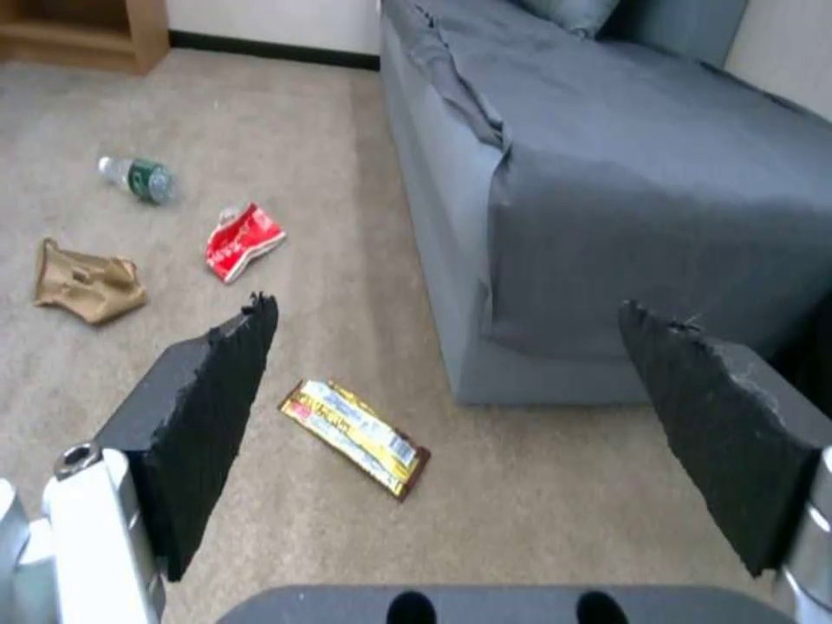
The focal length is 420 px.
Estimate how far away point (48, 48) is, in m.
1.305
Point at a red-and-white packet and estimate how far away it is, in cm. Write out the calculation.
Position in the image: (247, 235)
Edge pixels: (207, 262), (267, 215)
Apparent span = √((267 - 207)² + (262 - 215)²) = 76 px
Real span ≈ 14.7 cm
Distance = focal length · real span / apparent span = 420 · 14.7 / 76 = 81.2 cm
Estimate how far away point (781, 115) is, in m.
0.782
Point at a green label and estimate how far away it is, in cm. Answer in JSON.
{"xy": [139, 174], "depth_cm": 85.8}
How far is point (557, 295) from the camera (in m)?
0.491
